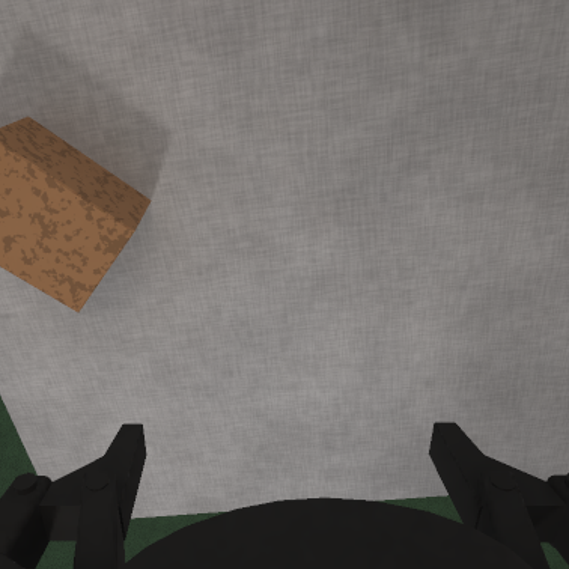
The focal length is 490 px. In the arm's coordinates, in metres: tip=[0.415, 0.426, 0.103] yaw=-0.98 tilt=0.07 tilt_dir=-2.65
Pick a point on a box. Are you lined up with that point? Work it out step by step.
Box: at (44, 211)
Where the gripper would land: (263, 215)
Gap right in the picture ≈ -0.101 m
Gap up in the picture ≈ 0.021 m
Picture right, in the arm's axes = (cos(yaw), sin(yaw)) = (cos(-0.98), sin(-0.98)) = (0.557, -0.830)
Picture up, in the arm's axes = (-sin(yaw), cos(yaw)) = (0.830, 0.557)
Move = gap right · picture right + gap up · picture up = -0.101 · (0.557, -0.830) + 0.021 · (0.830, 0.557) = (-0.039, 0.096) m
Goal = tip + move = (0.415, 0.426) + (-0.039, 0.096) = (0.376, 0.522) m
Distance to move = √((-0.039)² + 0.096²) = 0.104 m
Lined up (within 0.02 m)? 0.104 ≥ 0.02, so no
